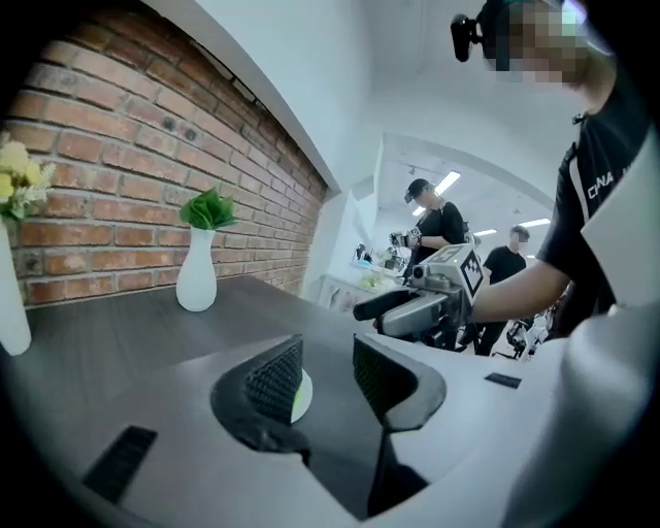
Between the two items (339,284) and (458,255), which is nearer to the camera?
(458,255)

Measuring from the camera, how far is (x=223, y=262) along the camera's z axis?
0.544 metres

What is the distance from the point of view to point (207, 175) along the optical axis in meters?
0.382

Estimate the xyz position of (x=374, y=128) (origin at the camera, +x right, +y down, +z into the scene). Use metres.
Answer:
(0.420, -1.232, 1.166)

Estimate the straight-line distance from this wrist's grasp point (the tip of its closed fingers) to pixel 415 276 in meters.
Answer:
0.185

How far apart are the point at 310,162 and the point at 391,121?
99.7cm

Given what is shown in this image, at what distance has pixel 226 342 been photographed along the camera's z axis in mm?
266

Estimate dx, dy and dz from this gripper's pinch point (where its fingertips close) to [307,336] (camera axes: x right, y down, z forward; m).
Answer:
(-0.065, 0.147, 0.274)

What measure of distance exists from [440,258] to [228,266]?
0.691 metres

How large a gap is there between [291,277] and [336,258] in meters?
0.474

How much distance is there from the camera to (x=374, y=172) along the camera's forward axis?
121.8 cm

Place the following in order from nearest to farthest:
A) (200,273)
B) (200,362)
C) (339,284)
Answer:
(200,362), (200,273), (339,284)

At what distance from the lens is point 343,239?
1484 mm

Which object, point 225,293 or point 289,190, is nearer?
point 225,293

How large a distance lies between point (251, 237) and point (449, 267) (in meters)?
0.714

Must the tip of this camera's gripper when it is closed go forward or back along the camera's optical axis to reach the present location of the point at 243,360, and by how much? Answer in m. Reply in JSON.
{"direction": "back", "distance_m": 0.050}

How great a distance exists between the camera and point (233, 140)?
0.410m

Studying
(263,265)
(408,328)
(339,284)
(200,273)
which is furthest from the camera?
(339,284)

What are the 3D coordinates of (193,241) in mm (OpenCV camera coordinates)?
(-315, -43, 292)

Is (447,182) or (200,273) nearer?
(200,273)

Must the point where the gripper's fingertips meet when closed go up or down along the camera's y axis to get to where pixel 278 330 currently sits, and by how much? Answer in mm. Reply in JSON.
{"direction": "down", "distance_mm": 127}

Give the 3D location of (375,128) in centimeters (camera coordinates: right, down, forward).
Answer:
(42.9, -123.1, 116.4)

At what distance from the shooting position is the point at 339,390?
241 mm

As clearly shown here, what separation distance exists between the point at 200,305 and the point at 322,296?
36.96 inches

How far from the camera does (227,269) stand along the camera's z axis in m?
0.573

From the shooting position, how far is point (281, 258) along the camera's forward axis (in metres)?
0.945

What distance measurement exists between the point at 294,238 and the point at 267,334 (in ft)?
2.538
